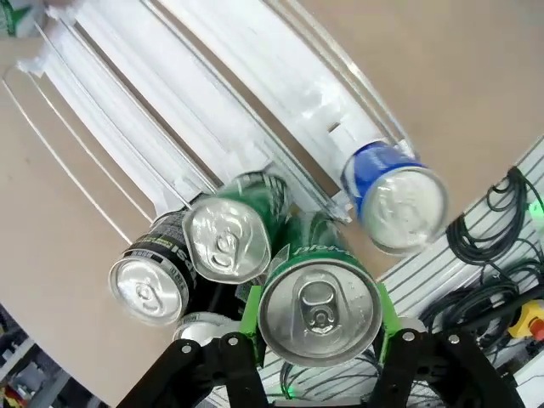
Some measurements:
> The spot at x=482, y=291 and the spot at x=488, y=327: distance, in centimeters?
12.0
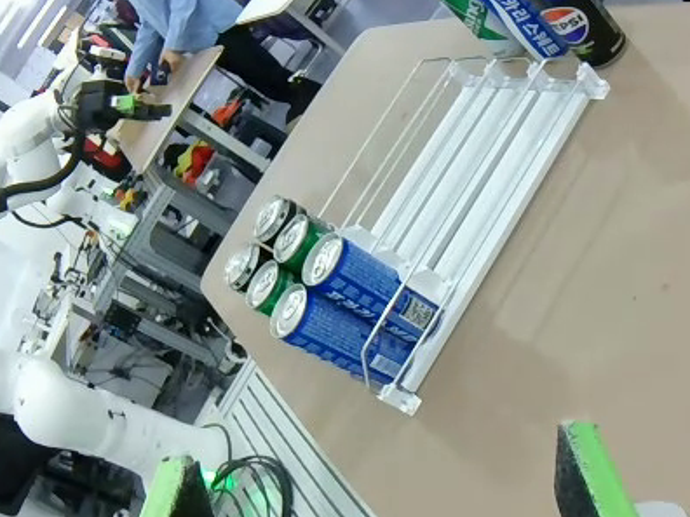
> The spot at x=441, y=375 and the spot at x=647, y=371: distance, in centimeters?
20.9
